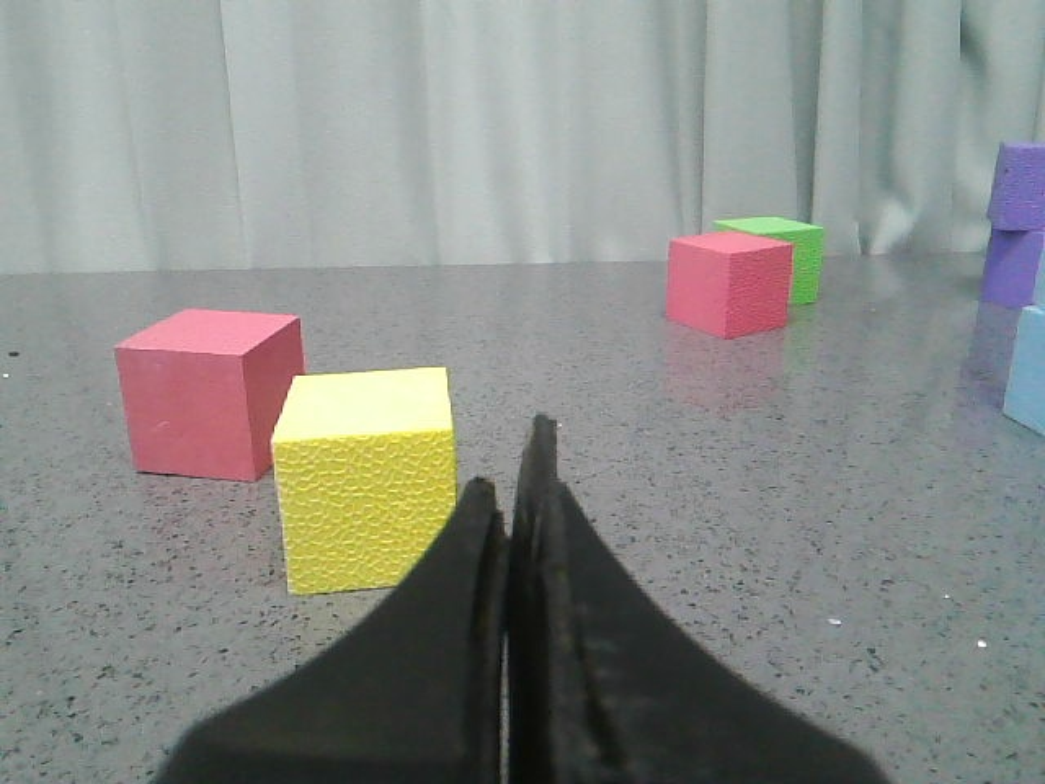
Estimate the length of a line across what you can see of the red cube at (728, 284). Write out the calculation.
True size ≈ 8.2 cm
Opposite edges: (669, 281), (789, 288)
Size in the image = √((789 - 669)² + (288 - 281)²) = 120 px
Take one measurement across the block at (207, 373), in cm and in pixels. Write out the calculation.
True size ≈ 8.0 cm
Opposite edges: (202, 476), (211, 311)
Size in the image = √((211 - 202)² + (476 - 311)²) = 165 px
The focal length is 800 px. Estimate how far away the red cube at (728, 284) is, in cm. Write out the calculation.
Distance = focal length × true size / size in the image = 800 × 8.2 / 120 = 54.7 cm
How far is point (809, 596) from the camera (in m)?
0.28
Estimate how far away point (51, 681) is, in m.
0.24
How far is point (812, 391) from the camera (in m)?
0.46
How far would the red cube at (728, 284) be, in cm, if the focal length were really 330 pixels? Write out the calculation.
Distance = focal length × true size / size in the image = 330 × 8.2 / 120 = 22.5 cm
